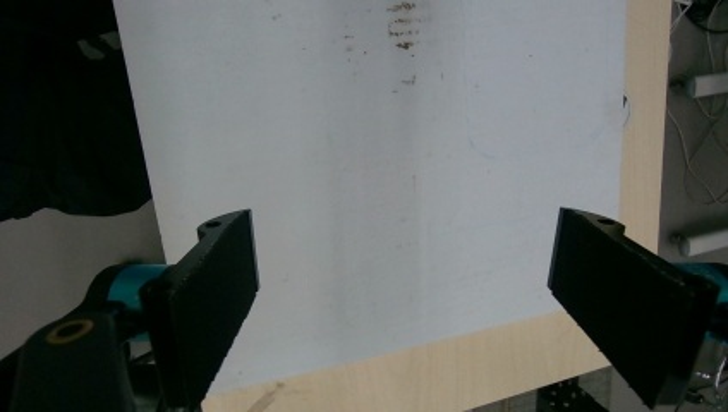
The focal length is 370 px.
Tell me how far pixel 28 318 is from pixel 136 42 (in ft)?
3.15

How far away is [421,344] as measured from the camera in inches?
16.74

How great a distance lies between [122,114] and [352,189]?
27.1cm

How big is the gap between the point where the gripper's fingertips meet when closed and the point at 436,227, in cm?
28.4

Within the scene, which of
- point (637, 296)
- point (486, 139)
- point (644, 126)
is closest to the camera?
point (637, 296)

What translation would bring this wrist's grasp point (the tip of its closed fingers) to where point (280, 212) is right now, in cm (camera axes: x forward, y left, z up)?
(23.4, 8.5, 0.3)

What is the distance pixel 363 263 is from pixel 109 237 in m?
0.83

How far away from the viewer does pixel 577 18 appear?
39.1 centimetres

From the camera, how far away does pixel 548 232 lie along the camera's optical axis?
0.42 m

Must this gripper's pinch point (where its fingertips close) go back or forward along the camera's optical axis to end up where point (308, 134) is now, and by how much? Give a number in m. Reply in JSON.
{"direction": "forward", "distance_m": 0.229}

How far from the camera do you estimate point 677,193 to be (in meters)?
1.32

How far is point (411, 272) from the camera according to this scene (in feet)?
1.28

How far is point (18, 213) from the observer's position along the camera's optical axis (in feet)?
1.30

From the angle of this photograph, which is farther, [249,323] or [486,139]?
[486,139]

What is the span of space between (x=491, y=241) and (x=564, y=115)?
0.16 meters

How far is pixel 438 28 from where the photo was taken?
0.35m

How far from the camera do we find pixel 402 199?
0.37 m

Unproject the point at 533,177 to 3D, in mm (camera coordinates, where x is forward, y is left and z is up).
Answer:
(407, -187, 32)

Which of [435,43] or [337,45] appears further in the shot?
[435,43]

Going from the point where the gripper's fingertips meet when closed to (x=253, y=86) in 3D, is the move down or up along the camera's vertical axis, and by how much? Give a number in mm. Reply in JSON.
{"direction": "up", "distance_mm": 113}

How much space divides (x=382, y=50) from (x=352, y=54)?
2.8 cm

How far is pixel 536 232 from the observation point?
1.378 ft

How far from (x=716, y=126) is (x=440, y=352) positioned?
5.000 ft

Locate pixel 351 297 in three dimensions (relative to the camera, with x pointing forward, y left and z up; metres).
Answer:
(0.377, 0.012, -0.092)

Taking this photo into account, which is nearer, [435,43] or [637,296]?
[637,296]

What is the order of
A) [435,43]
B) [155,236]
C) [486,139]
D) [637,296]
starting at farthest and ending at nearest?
[155,236] > [486,139] > [435,43] > [637,296]

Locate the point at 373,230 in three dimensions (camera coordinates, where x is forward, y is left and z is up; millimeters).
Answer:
(371, -11, -24)
